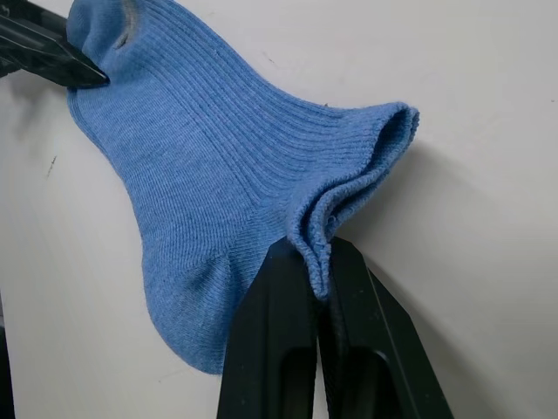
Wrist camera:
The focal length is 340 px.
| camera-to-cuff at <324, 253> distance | 7.3cm |
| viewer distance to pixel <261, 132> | 12.5cm |
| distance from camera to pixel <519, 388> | 8.3cm |
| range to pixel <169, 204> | 12.8cm |
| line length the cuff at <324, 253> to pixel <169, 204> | 7.6cm |
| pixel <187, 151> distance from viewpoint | 13.9cm |
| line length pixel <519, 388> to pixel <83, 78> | 23.5cm |
